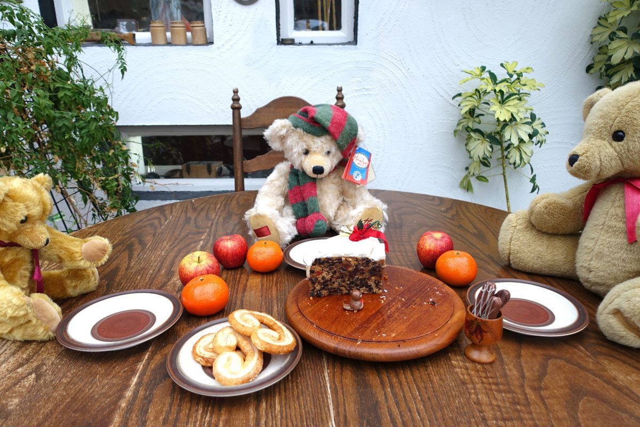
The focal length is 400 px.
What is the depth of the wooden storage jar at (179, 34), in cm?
202.1
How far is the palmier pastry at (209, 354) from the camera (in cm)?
65.9
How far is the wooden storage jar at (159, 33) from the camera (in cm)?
203.7
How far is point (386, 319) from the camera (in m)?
0.754
